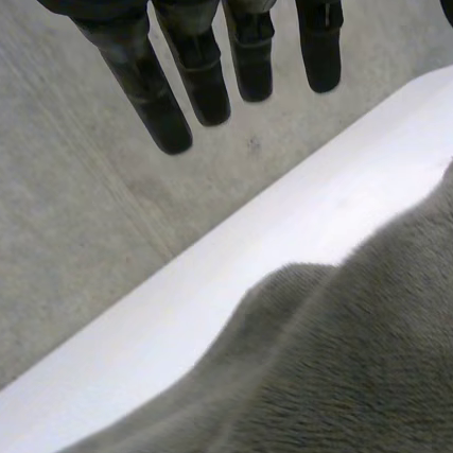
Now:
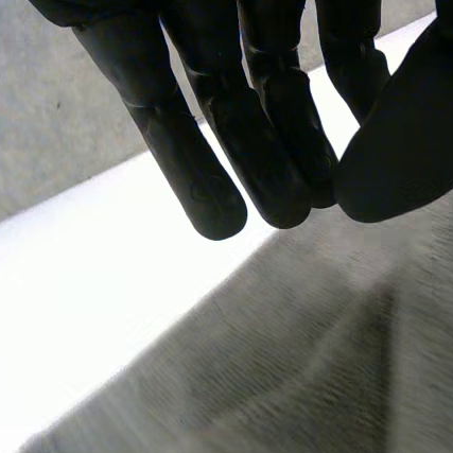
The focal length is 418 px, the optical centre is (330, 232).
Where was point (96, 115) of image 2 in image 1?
[15, 305]
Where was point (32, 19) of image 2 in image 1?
out of view
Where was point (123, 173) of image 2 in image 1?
[54, 367]
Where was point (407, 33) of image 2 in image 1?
[338, 145]
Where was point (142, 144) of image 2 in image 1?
[76, 323]
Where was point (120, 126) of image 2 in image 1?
[46, 310]
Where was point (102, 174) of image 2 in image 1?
[29, 371]
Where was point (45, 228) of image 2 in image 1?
out of view
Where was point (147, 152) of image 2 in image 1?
[83, 331]
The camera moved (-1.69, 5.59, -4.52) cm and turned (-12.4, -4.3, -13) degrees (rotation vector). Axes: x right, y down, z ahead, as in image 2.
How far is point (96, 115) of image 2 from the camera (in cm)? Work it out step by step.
Same point in image 1: (15, 305)
Lens distortion: too large to triangulate
Depth ≈ 56.2 cm
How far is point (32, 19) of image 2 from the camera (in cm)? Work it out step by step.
Same point in image 1: out of view, so can't triangulate
Depth ≈ 49.4 cm
